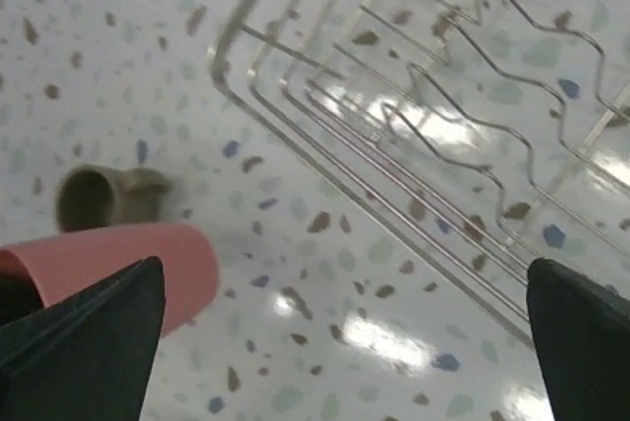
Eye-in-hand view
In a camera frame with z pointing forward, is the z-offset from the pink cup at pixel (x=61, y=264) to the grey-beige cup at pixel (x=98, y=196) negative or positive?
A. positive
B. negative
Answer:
A.
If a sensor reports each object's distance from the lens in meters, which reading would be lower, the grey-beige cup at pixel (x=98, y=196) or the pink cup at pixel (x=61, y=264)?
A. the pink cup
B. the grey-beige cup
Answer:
A.
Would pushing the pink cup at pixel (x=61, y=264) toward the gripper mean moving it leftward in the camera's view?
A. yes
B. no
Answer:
B.
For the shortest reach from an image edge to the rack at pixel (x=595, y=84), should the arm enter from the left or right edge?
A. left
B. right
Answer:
B.
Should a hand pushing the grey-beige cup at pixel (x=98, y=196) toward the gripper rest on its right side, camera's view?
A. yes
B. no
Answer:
B.
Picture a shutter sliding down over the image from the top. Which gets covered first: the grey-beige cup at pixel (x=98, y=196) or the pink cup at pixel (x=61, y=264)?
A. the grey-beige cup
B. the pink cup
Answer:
A.
